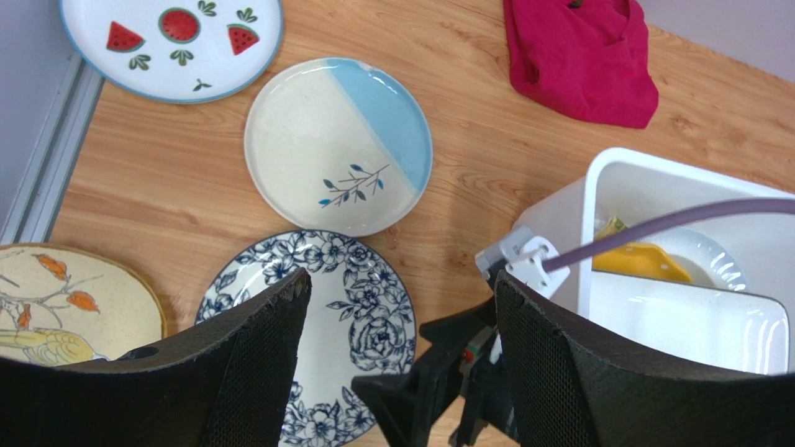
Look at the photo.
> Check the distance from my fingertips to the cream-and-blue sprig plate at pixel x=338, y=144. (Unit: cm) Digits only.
33.2
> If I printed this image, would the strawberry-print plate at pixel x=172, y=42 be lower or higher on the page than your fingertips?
higher
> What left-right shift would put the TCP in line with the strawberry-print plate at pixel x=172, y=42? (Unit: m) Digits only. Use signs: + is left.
+0.245
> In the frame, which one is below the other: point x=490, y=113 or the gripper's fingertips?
the gripper's fingertips
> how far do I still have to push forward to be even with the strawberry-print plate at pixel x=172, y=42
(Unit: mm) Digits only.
336
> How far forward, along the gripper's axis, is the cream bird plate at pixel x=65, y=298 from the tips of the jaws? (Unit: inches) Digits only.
3.8
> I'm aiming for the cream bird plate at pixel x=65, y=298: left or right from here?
left
